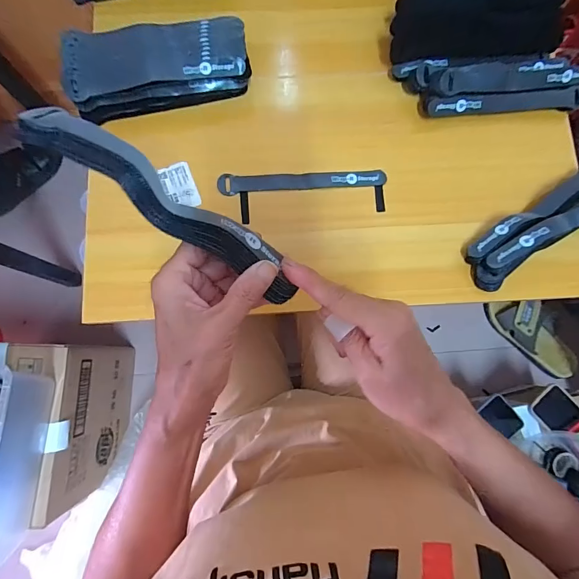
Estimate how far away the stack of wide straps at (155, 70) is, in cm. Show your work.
Endpoints: (60, 80), (249, 60)
Physical size: about 22.4 cm
Size in the image = sqrt((249 - 60)^2 + (80 - 60)^2) = 190 px
Focal length: about 370 px
Distance = focal length * physical size / size in the image = 370 * 22.4 / 190 = 43.6 cm
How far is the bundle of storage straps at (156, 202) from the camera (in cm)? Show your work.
Endpoints: (24, 112), (297, 288)
Physical size: about 20.3 cm
Size in the image = sqrt((297 - 24)^2 + (288 - 112)^2) = 325 px
Distance = focal length * physical size / size in the image = 370 * 20.3 / 325 = 23.1 cm
